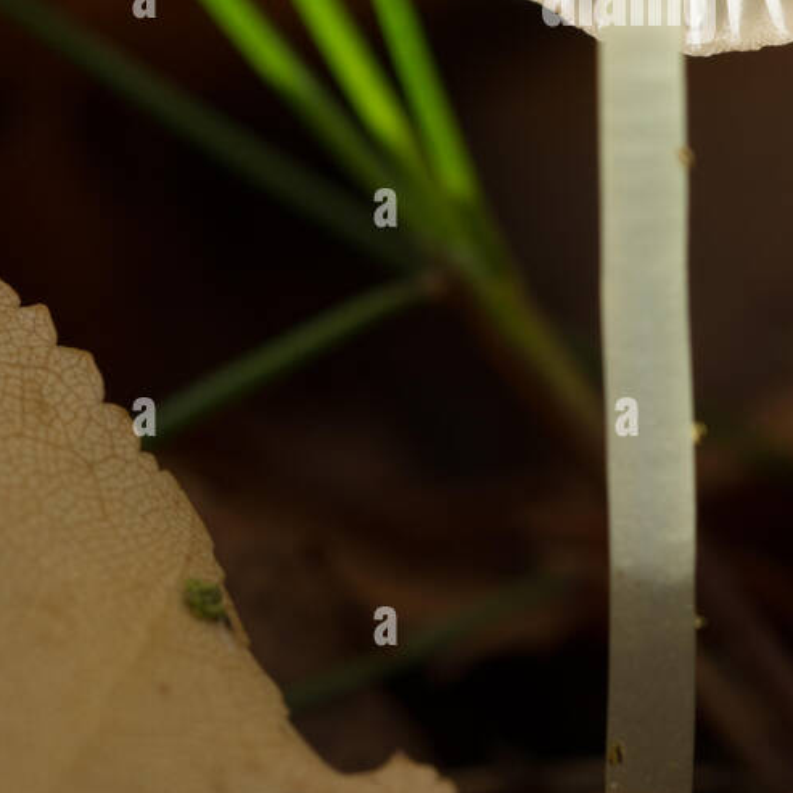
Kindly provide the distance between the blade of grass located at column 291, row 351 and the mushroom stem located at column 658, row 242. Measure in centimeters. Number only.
1.6
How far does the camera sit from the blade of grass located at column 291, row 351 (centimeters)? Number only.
10.0
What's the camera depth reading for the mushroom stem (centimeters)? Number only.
9.0
